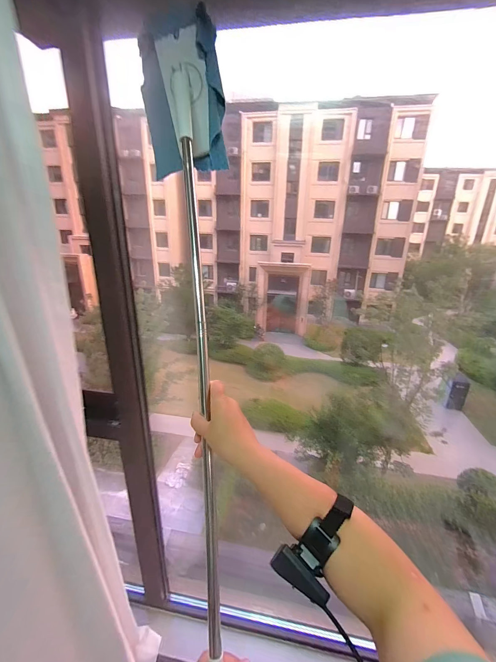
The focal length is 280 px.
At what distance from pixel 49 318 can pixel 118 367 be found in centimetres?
29.5

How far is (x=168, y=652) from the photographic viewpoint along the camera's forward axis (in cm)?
103.0

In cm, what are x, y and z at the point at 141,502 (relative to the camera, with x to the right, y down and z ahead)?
(-37.7, 61.9, 97.6)

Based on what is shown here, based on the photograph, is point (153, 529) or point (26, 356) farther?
point (153, 529)

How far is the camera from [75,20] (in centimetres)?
58.6

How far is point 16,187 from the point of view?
516 mm

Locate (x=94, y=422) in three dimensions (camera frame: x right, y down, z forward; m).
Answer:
(-0.574, 0.352, 1.051)

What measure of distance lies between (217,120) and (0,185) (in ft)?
1.356

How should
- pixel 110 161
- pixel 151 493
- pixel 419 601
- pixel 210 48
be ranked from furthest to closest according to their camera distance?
pixel 151 493
pixel 110 161
pixel 210 48
pixel 419 601

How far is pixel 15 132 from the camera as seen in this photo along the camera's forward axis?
500 mm

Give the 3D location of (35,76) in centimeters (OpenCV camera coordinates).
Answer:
(-36.2, -43.3, 51.6)

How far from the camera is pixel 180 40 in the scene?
1.919 feet

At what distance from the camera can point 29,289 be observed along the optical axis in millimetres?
550

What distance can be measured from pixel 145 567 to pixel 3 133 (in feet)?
4.579

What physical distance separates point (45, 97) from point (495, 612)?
6.693 ft

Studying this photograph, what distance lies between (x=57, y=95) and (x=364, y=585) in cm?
92.5

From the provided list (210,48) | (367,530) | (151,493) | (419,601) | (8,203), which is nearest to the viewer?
(419,601)

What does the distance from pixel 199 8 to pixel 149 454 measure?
1.110 meters

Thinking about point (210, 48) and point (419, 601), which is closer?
point (419, 601)

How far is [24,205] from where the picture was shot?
20.95 inches

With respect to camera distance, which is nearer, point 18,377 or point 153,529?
point 18,377

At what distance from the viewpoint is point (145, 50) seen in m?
0.605

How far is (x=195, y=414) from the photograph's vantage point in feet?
1.461
